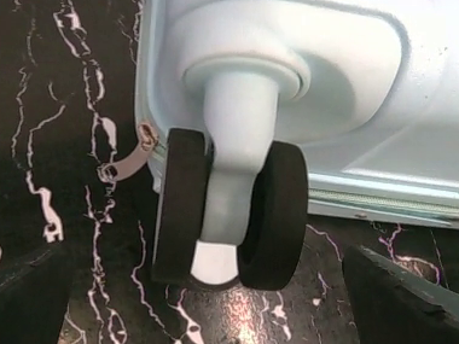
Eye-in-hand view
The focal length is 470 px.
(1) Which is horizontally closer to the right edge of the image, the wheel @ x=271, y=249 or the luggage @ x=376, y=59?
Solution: the luggage
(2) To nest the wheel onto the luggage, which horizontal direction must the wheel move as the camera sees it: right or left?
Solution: right
